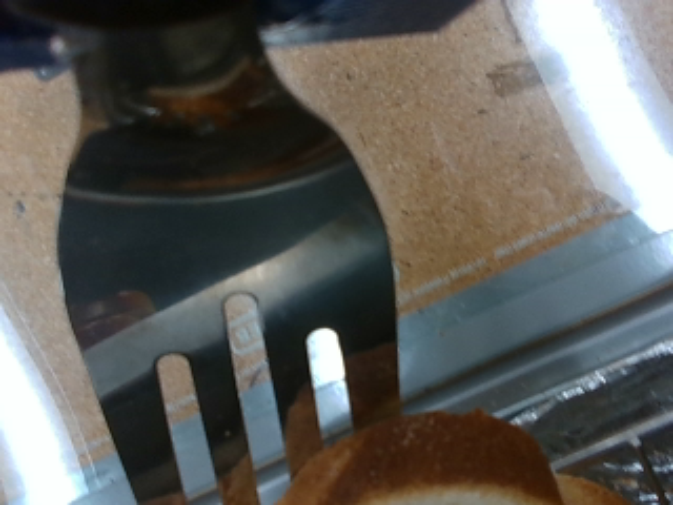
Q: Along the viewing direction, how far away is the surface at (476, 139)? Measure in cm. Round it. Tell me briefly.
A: Depth: 26 centimeters.
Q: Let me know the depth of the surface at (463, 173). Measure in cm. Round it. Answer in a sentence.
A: It's about 26 centimeters away.
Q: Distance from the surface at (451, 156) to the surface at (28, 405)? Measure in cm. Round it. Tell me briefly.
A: Close to 21 centimeters.
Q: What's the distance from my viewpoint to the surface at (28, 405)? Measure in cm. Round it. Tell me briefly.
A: 29 centimeters from the camera.
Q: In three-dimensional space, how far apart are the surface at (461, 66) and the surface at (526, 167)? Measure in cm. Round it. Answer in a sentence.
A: It's about 5 centimeters.
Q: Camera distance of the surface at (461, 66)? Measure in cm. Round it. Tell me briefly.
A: Estimated at 26 centimeters.
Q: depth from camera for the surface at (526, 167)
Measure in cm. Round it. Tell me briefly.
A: Estimated at 26 centimeters.
